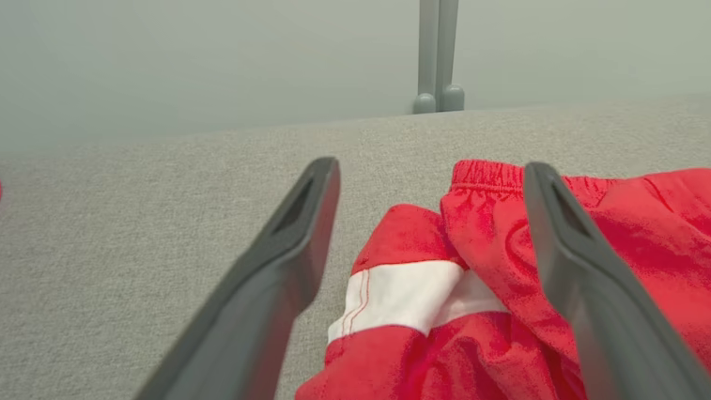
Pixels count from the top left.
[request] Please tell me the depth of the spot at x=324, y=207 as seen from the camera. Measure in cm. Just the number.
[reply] 9
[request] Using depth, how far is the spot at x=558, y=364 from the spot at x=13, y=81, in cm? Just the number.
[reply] 73
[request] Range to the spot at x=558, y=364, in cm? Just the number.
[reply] 17
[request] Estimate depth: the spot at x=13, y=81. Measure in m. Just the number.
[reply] 0.63
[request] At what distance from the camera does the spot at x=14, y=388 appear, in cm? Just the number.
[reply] 22
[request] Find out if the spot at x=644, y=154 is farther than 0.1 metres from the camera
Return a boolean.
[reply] True
